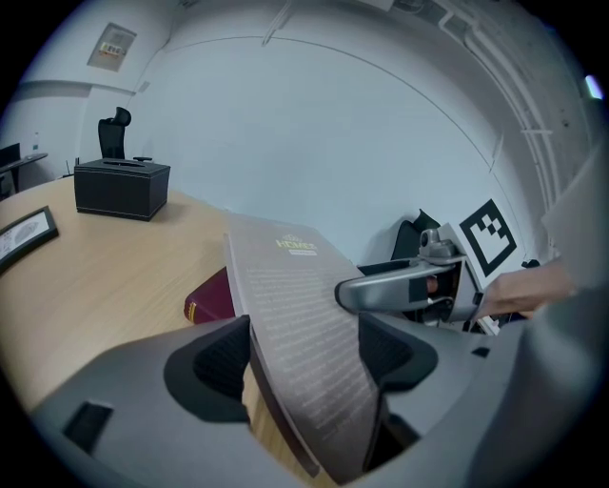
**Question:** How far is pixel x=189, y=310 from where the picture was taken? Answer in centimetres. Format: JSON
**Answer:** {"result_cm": 10.0}

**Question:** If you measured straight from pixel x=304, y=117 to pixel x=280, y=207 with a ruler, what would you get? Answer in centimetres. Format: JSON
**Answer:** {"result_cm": 75.6}

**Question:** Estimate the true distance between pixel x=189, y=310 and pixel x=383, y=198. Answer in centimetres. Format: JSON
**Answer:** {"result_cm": 132.3}

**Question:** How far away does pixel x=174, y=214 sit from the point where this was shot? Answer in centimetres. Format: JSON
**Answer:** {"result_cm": 25.7}

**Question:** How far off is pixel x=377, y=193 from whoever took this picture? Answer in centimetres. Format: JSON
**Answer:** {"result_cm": 107.6}

